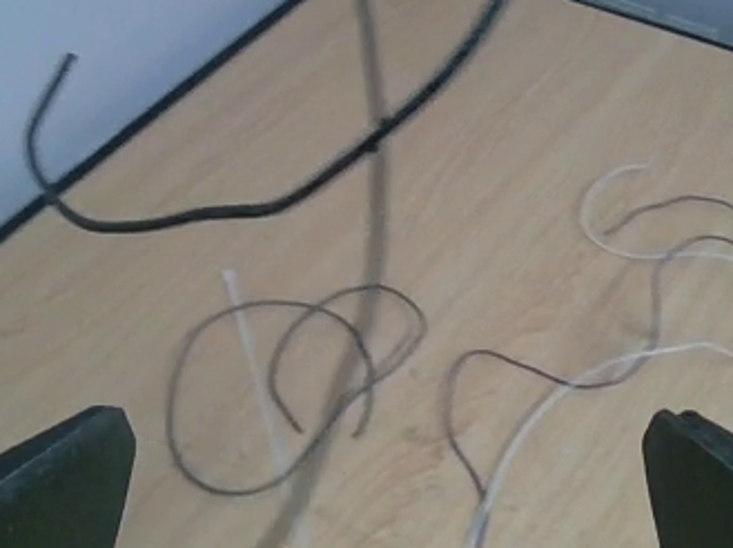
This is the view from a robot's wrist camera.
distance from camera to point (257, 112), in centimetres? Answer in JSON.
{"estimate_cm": 73.0}
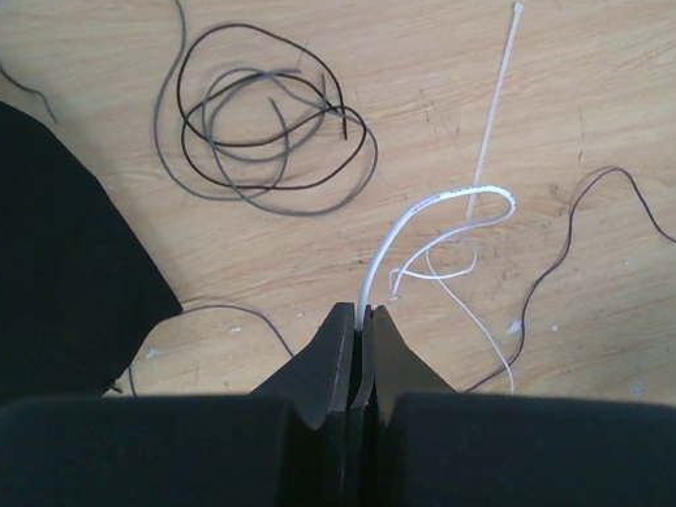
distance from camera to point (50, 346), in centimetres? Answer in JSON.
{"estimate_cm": 37.1}
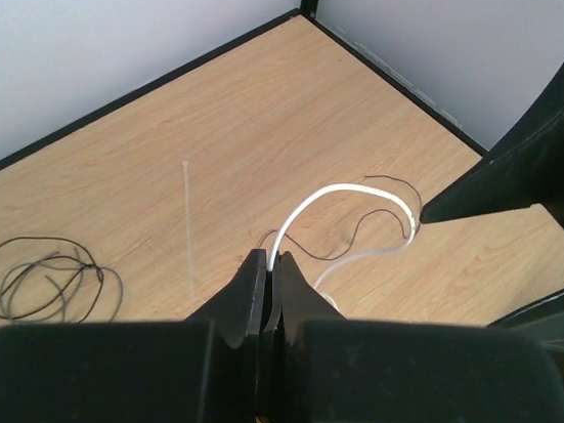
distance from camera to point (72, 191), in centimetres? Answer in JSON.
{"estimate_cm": 60.0}
